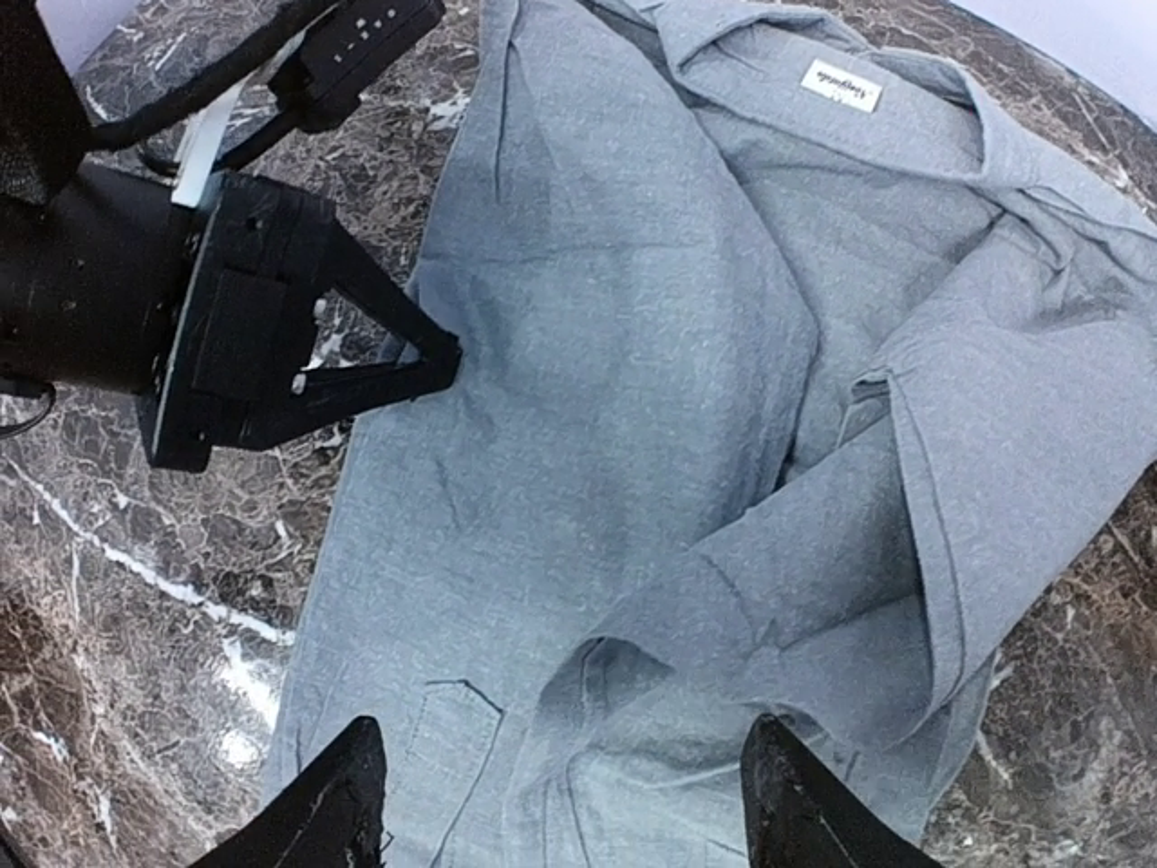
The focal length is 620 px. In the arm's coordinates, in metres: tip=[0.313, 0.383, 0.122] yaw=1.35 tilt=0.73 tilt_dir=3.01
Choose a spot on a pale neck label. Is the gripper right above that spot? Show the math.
Pale neck label: at (825, 80)
Going straight down, the gripper lands at: (592, 679)
Error right in the image ≈ 0.105 m
Error up in the image ≈ 0.227 m
Image right, in the arm's axes = (cos(yaw), sin(yaw)) = (cos(1.35), sin(1.35)) = (0.219, 0.976)
Image up, in the arm's axes = (-sin(yaw), cos(yaw)) = (-0.976, 0.219)
Move = error right × image right + error up × image up = 0.105 × (0.219, 0.976) + 0.227 × (-0.976, 0.219) = (-0.199, 0.152) m
Target = tip + move = (0.313, 0.383) + (-0.199, 0.152) = (0.114, 0.535) m
Length of the move = √((-0.199)² + 0.152²) = 0.250 m
Lined up (within 0.02 m)? 0.250 ≥ 0.02, so no
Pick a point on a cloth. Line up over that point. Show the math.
Cloth: at (801, 398)
Going straight down, the gripper lands at: (592, 679)
Error right in the image ≈ 0.077 m
Error up in the image ≈ 0.095 m
Image right, in the arm's axes = (cos(yaw), sin(yaw)) = (cos(1.35), sin(1.35)) = (0.219, 0.976)
Image up, in the arm's axes = (-sin(yaw), cos(yaw)) = (-0.976, 0.219)
Move = error right × image right + error up × image up = 0.077 × (0.219, 0.976) + 0.095 × (-0.976, 0.219) = (-0.076, 0.096) m
Target = tip + move = (0.313, 0.383) + (-0.076, 0.096) = (0.237, 0.479) m
Length of the move = √((-0.076)² + 0.096²) = 0.122 m
Already lined up (within 0.02 m)? 0.122 ≥ 0.02, so no
